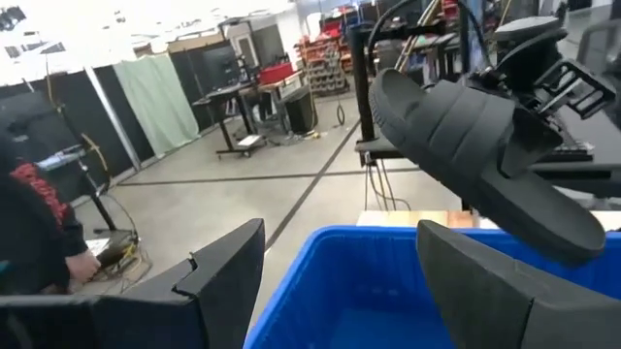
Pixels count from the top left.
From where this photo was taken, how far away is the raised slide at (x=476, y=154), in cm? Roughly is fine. 25 cm
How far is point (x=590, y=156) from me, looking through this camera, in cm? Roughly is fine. 82 cm
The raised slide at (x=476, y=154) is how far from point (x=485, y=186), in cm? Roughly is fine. 3 cm
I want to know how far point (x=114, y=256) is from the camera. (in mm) 2751 mm
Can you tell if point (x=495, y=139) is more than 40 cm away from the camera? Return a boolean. false
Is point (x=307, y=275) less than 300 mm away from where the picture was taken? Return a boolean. false
